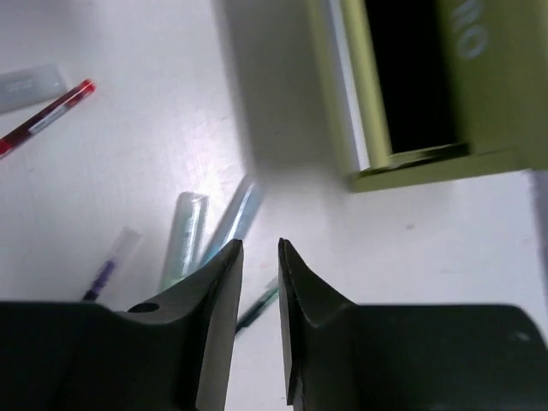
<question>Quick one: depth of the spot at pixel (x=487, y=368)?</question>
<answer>30 mm.</answer>
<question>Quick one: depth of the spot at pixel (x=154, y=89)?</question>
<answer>287 mm.</answer>
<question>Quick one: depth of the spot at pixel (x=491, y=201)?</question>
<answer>431 mm.</answer>
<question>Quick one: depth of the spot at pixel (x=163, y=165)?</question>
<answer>288 mm.</answer>
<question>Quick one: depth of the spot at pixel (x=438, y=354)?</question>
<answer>31 mm.</answer>
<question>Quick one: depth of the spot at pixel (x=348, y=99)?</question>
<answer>197 mm.</answer>
